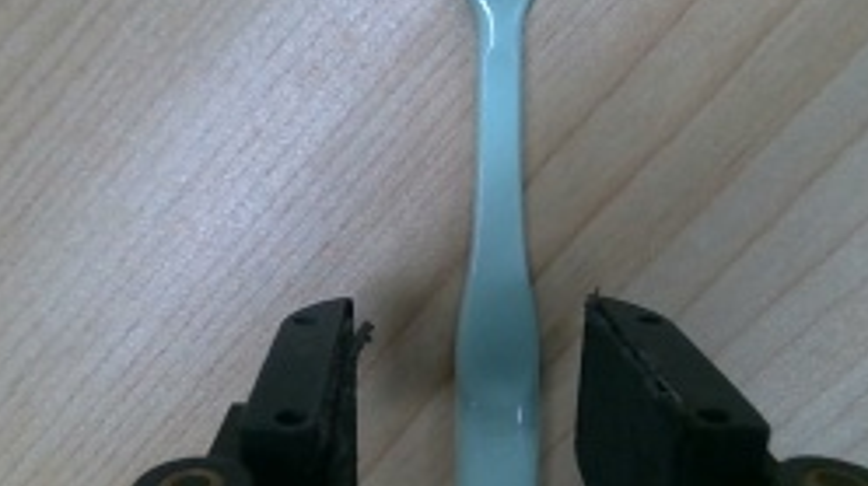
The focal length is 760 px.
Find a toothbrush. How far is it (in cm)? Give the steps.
Pixel: (498, 354)
Opposite edges: (460, 318), (537, 318)
Span in pixels = 537 - 460 = 77 px
Real span ≈ 1.1 cm
Distance = focal length × real span / span in pixels = 760 × 1.1 / 77 = 10.9 cm
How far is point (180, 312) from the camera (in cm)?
12.1
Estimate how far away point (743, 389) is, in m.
0.115
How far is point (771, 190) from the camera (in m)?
0.108
